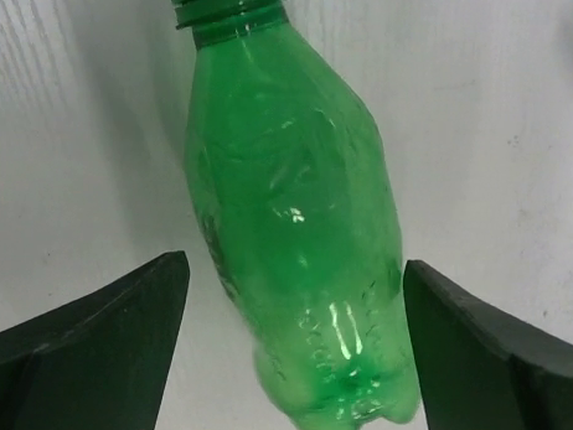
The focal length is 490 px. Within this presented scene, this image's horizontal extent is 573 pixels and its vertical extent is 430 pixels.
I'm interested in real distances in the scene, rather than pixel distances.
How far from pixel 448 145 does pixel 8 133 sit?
153mm

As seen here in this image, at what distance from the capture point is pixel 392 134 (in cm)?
18.0

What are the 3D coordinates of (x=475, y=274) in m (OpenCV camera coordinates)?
(0.090, 0.028, 0.227)

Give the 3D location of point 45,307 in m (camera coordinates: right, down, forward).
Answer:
(-0.089, 0.034, 0.185)

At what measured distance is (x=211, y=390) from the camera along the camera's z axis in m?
0.226

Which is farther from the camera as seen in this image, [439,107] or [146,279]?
[439,107]

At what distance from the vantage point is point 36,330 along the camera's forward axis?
8.7cm

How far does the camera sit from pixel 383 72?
16.7 cm

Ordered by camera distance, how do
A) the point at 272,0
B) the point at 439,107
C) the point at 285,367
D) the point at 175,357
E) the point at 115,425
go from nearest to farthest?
the point at 115,425
the point at 272,0
the point at 285,367
the point at 439,107
the point at 175,357

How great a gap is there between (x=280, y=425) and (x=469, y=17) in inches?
8.12

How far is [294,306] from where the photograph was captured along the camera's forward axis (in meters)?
0.132

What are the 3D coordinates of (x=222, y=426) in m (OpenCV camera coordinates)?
(-0.031, 0.103, 0.240)

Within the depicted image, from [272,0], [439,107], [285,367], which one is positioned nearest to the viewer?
[272,0]

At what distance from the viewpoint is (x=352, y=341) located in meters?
0.139

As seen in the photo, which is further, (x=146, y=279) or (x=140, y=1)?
(x=140, y=1)

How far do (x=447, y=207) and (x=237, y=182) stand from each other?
0.375 ft

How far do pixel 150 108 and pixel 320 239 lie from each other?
73 millimetres

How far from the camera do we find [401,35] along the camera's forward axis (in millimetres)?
161

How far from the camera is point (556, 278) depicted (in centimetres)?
24.2

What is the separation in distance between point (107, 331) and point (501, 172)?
0.555ft

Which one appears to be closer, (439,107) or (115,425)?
(115,425)

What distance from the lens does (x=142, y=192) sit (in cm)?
17.0
